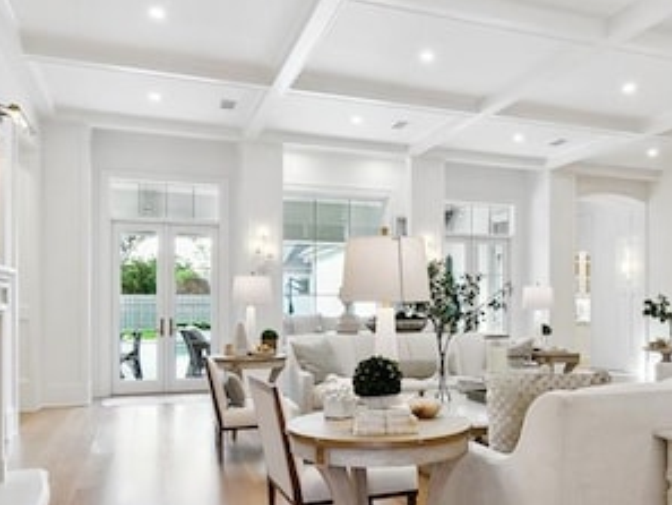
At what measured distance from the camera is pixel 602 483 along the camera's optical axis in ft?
7.65

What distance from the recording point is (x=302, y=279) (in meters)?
9.87

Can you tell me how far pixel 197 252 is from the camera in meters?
9.33

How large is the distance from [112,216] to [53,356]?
75.2 inches

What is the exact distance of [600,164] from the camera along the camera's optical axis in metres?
10.2

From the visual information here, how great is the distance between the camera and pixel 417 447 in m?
2.50

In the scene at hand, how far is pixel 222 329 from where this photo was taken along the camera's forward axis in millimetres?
9167

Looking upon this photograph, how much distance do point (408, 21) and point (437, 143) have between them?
356 cm

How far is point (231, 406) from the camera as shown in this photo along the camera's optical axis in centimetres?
546

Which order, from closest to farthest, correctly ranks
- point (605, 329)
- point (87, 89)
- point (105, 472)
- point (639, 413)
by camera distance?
point (639, 413) < point (105, 472) < point (87, 89) < point (605, 329)

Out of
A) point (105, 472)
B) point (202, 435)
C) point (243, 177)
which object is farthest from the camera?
point (243, 177)

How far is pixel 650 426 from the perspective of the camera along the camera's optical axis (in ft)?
7.90

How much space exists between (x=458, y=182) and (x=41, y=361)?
6127 millimetres

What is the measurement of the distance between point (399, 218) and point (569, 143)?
2575 millimetres

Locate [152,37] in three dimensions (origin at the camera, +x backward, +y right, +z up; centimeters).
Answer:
(-612, -151, 180)

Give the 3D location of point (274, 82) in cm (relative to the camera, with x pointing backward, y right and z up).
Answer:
(-675, -55, 160)

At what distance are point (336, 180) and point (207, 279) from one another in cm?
231

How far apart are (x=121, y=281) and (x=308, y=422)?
22.1ft

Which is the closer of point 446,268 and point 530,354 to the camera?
point 530,354

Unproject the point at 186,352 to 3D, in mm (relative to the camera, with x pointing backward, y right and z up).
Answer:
(-9173, -1896, -1304)

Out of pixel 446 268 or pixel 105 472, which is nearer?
pixel 105 472

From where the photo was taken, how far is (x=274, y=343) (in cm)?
719

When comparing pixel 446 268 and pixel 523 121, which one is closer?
pixel 523 121
